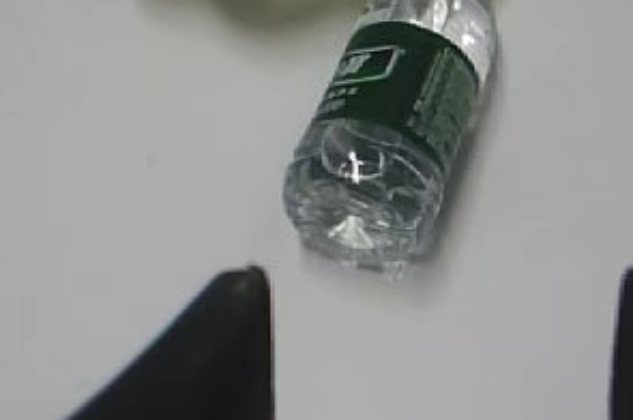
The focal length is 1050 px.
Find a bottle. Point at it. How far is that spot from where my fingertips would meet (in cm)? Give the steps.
Where the fingertips would meet: pixel (440, 373), depth: about 12.0 cm
Bottle: pixel (365, 181), depth: about 38.1 cm
Ahead = object depth - fingertip depth = 38.1 - 12.0 = 26.1 cm
Right of the fingertips: about -2.1 cm
Down from the fingertips: about 0.8 cm
Total distance = sqrt(ahead^2 + right^2 + down^2) = sqrt(26.1^2 + (-2.1)^2 + 0.8^2) = 26.2 cm
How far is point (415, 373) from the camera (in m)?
0.382
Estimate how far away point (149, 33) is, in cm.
50.4
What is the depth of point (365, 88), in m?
0.399
